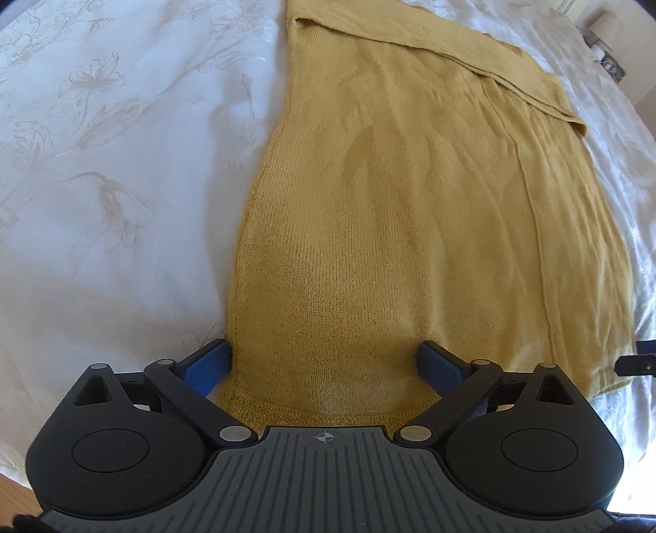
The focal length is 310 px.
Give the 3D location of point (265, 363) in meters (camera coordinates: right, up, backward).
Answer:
(-0.026, -0.037, -0.124)

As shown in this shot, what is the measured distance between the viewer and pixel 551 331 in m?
0.154

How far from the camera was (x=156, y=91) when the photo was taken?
6.02 inches

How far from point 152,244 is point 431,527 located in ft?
0.457

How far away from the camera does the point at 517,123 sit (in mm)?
217

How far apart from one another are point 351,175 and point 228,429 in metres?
0.136

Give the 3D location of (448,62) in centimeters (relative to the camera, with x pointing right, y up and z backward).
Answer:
(11.8, 20.6, -22.6)

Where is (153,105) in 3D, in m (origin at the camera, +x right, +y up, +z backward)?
(-0.110, 0.108, -0.149)

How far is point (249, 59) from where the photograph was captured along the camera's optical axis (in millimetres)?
175

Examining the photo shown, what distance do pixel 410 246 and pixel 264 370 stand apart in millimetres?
91

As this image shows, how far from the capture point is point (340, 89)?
182 mm

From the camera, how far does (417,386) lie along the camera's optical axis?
133 millimetres

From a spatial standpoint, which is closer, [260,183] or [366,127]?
[260,183]

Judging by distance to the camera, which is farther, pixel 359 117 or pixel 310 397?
pixel 359 117

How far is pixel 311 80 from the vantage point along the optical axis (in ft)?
0.589

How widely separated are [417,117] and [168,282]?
0.607 ft

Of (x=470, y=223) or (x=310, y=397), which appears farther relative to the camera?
(x=470, y=223)

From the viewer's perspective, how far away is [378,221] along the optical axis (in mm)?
150

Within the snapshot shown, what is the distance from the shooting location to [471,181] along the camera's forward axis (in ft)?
0.581

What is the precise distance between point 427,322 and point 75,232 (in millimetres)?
177

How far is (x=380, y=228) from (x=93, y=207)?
0.483 feet
